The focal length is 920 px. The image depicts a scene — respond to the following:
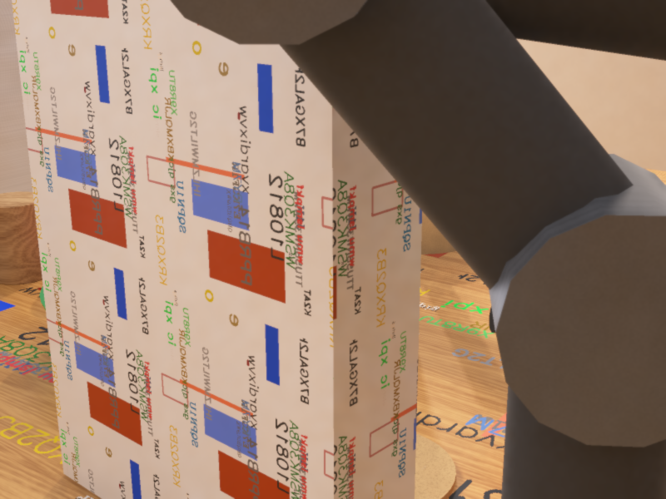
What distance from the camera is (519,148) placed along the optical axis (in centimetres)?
22.0

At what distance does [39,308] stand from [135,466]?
327mm

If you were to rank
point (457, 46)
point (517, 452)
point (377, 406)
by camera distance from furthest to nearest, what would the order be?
point (377, 406) > point (517, 452) > point (457, 46)

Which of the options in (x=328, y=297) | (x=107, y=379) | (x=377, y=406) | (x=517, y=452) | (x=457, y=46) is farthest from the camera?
(x=107, y=379)

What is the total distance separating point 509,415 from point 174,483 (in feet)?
0.727

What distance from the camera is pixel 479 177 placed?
0.728 feet

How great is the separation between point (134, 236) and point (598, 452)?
0.778 ft

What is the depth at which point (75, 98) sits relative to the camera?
41.5cm

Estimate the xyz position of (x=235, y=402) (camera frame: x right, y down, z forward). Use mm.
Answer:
(-41, 64, 387)

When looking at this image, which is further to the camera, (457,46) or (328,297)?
(328,297)

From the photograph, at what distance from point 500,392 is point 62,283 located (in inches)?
11.53

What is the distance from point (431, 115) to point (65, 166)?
26.2cm

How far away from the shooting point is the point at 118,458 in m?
0.465

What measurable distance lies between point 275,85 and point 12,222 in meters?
0.520

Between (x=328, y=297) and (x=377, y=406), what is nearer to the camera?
(x=328, y=297)

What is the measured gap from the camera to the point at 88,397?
0.471 metres

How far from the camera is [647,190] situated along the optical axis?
232mm

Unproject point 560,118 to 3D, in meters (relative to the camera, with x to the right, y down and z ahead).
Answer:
(0.056, -0.032, 0.225)

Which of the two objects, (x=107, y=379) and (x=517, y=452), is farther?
(x=107, y=379)

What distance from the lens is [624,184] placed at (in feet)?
0.766

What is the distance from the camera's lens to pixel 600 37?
251 mm

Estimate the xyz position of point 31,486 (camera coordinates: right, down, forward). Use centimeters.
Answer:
(-16.4, 12.8, 50.0)

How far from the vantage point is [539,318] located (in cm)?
22.1
